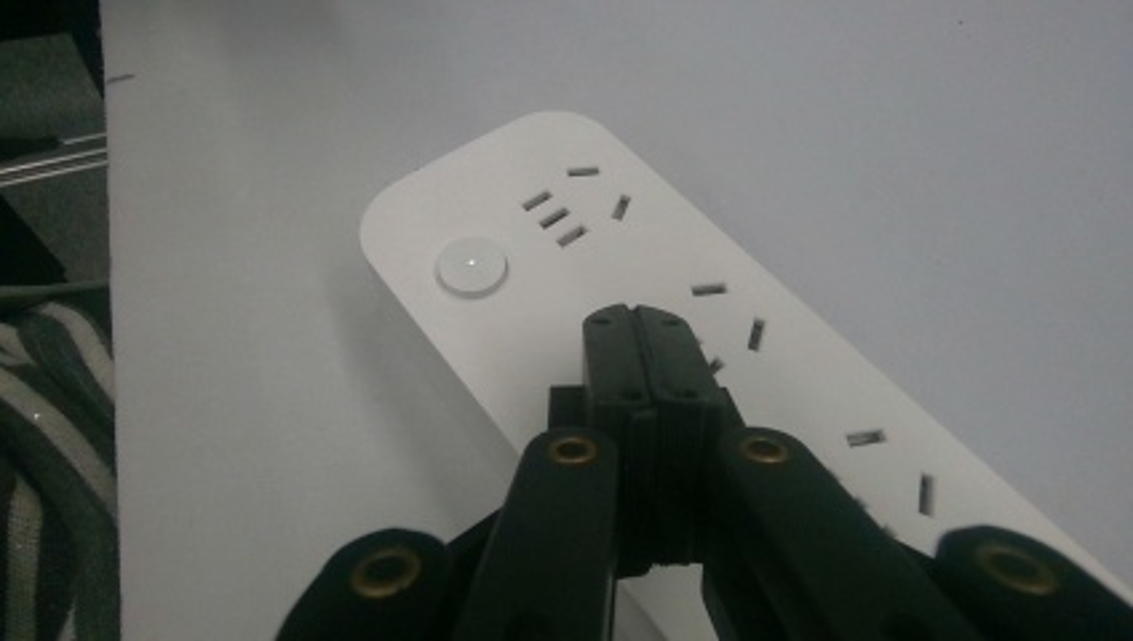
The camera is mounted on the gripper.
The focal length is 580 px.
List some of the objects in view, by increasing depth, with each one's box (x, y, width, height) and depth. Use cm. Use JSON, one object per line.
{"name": "white power strip", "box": [361, 112, 769, 526], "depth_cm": 12.8}
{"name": "striped fabric", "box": [0, 302, 120, 339], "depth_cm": 20.5}

